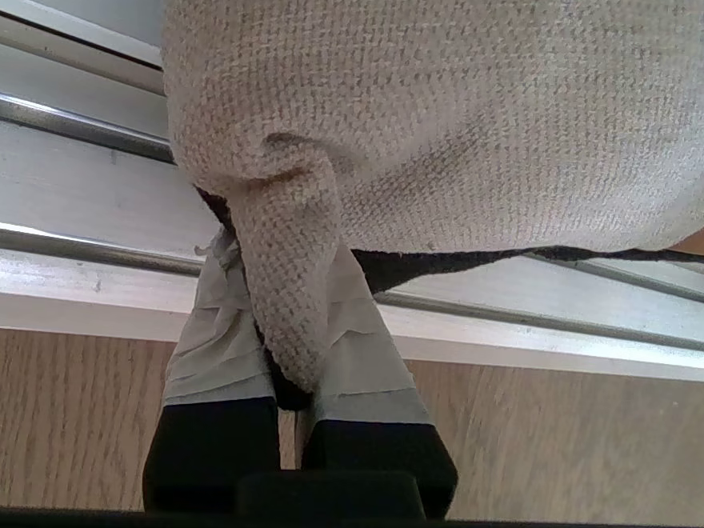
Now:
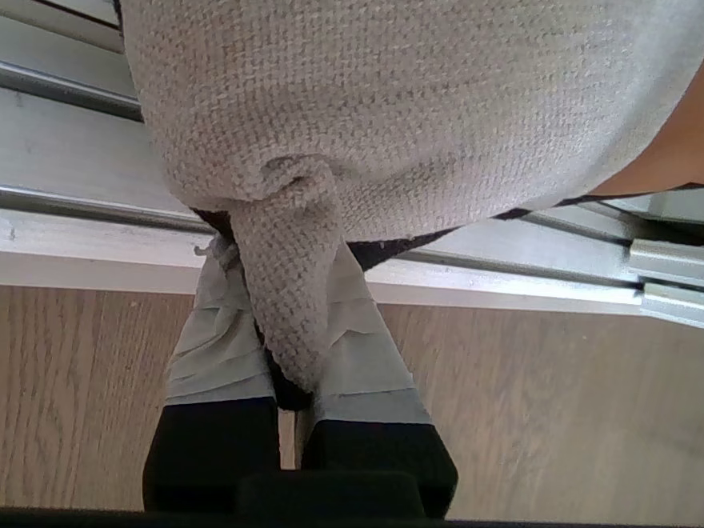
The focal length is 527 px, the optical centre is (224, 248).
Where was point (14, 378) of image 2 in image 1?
[83, 420]
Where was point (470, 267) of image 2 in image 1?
[553, 328]
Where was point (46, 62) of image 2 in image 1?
[140, 120]
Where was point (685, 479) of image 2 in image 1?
out of view
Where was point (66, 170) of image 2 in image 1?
[153, 224]
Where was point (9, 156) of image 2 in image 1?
[100, 211]
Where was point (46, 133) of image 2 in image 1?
[136, 188]
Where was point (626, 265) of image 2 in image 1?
out of view
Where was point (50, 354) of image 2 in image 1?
[119, 397]
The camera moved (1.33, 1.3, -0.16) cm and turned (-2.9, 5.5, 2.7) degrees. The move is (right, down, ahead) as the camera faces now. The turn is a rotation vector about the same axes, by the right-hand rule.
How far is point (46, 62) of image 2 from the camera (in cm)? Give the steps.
In image 1: (140, 120)
Lens distortion: small
Without the rotation = (140, 120) rotated by (2.9, -5.5, -2.7) degrees = (79, 94)
Disparity in x = 79 − 46 = 33 px
Pixels from centre = 79 − 224 = -145 px
Depth = (focal length × move right − pixels from centre × move ahead) / disparity = (527 × 1.33 − (-145) × (-0.16)) / 33 = (700.91 − 23.2) / 33 = 677.71 / 33 = 20.5 cm
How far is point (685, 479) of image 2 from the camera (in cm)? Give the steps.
In image 1: out of view, so can't triangulate
Depth ≈ 109.1 cm
